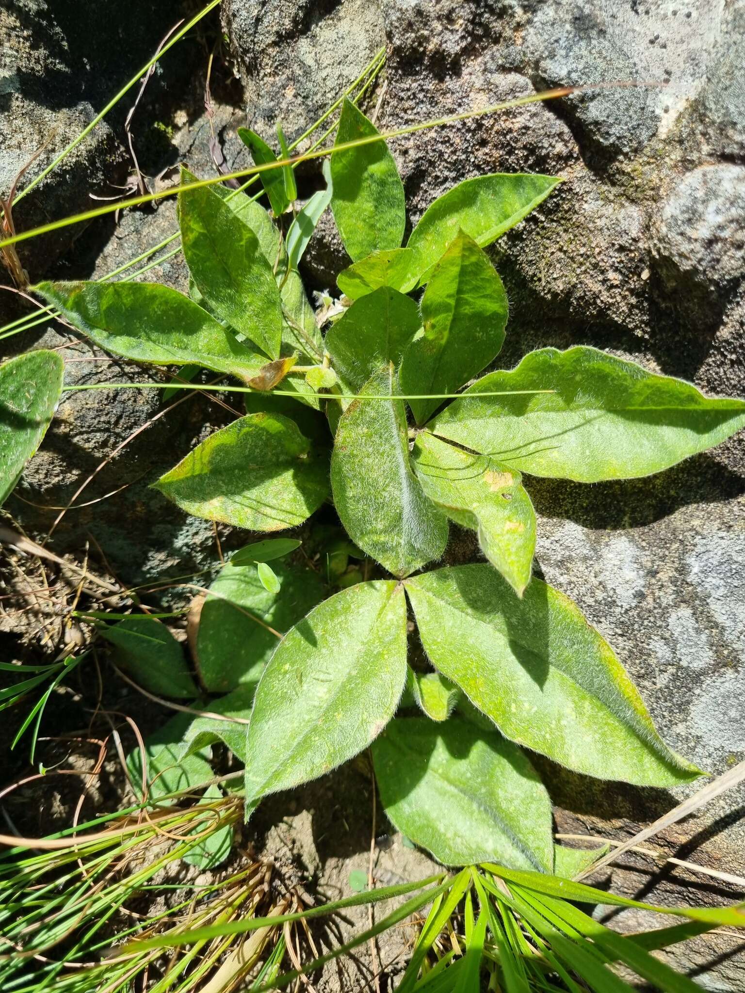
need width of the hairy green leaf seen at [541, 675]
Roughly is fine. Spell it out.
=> Three centimetres.
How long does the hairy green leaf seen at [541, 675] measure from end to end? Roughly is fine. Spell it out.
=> Eight centimetres.
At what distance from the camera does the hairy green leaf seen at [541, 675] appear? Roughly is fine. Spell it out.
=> Twenty-one centimetres.
